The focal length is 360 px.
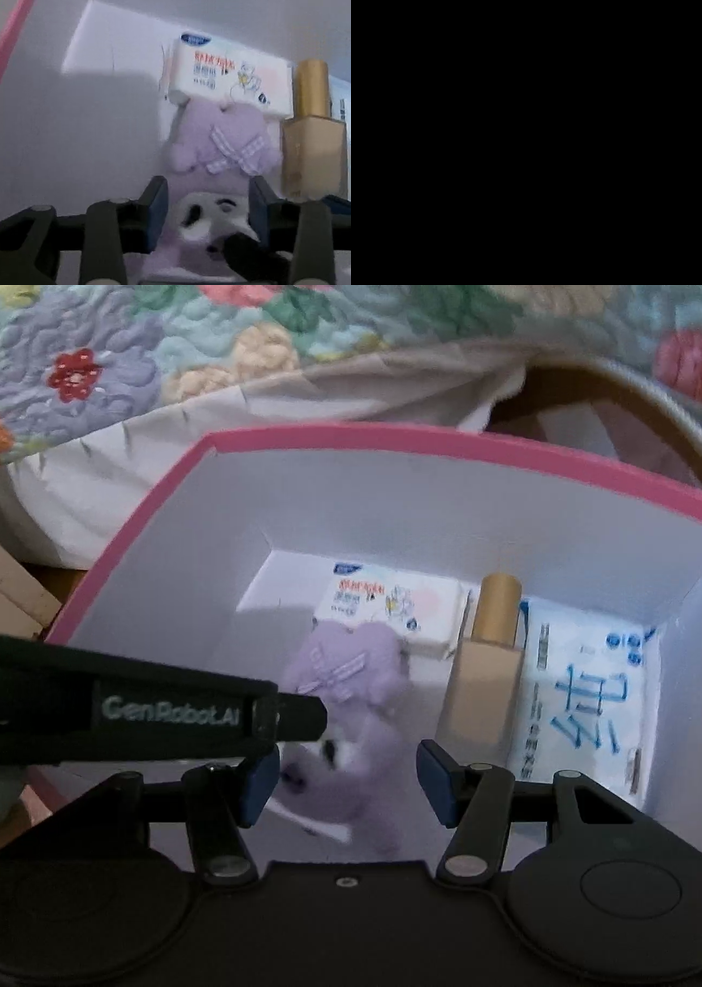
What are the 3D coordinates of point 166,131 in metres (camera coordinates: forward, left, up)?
(0.218, 0.005, 0.007)

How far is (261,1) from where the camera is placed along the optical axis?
0.19 meters

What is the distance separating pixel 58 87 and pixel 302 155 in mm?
154

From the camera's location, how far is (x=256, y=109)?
0.705 ft

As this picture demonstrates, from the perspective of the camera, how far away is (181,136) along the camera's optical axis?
200mm

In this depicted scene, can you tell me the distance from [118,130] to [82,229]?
0.12m

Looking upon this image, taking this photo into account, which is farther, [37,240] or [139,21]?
[139,21]

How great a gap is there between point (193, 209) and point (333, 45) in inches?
5.70

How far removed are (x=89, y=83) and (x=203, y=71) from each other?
0.07 m

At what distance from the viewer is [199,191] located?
190mm

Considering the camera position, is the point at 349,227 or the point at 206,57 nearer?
the point at 349,227

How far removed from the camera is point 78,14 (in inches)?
8.23

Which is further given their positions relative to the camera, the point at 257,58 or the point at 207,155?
the point at 257,58

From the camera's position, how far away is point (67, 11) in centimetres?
17.5

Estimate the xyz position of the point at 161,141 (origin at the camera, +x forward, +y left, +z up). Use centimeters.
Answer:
(21.6, 0.8, 0.0)

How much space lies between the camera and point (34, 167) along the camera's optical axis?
0.621 ft

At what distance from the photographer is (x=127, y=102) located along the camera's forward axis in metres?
0.21

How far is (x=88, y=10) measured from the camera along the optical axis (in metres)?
0.22

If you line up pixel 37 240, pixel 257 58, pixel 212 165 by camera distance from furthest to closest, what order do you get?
pixel 257 58
pixel 212 165
pixel 37 240

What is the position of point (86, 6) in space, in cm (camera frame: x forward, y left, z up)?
(22.0, 6.1, 8.9)

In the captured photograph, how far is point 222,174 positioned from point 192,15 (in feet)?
0.34

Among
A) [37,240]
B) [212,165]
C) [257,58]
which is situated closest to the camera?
[37,240]

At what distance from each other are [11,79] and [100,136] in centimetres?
9.5
